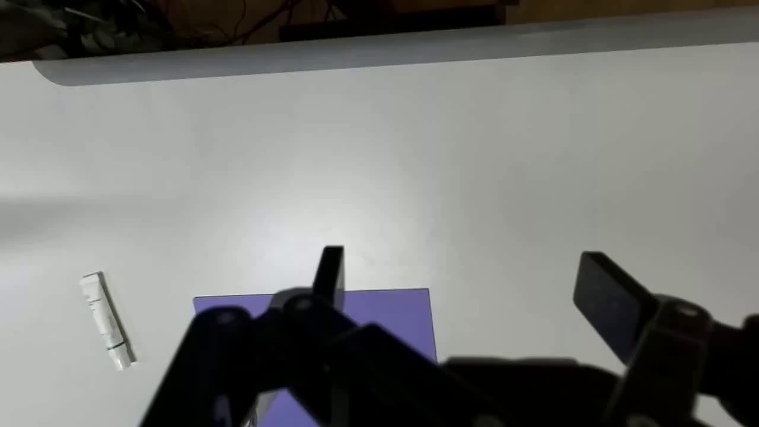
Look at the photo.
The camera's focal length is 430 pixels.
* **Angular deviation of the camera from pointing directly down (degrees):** 16
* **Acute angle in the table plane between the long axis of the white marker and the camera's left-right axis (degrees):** 74
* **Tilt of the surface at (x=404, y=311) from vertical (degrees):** 90
